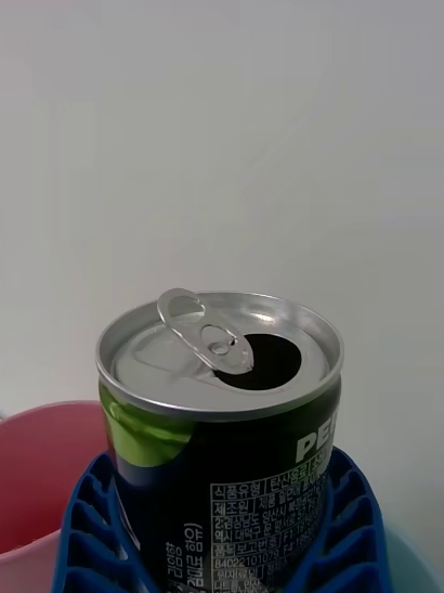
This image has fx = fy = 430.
[request] How far do you reckon the point at (153, 220) is from the point at (55, 332) in cm? Return JSON.
[reply] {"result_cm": 24.9}
[request] How far do you reckon the point at (380, 455) is from the point at (197, 185) in cm? Return JSON.
[reply] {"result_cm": 23.2}
[request] How far do you reckon the point at (412, 358) is from the point at (147, 293) in cm? Return JSON.
[reply] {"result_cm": 22.5}
[request] Give the depth of the point at (412, 358) relative to the camera. [cm] Return JSON.
[reply] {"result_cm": 25.8}
[request] Tell me how far into the scene the point at (114, 256) sits, measured from the camera. [cm] Return JSON.
[reply] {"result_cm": 39.4}
[request] Checking: how far is the point at (147, 293) from my camera right now in cm? Return JSON.
[reply] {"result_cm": 38.4}
[request] What's the camera's distance to the point at (153, 220) in cm? Return JSON.
[reply] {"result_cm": 34.7}
